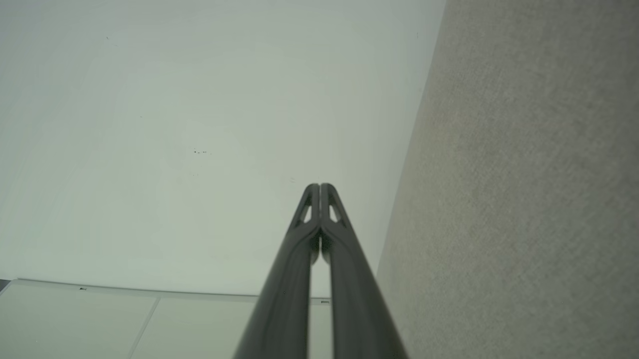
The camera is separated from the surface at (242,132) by 0.628 metres.
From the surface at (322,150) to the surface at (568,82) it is 0.535 metres.
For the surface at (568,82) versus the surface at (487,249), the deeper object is the surface at (487,249).
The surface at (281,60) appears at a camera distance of 0.526 metres.
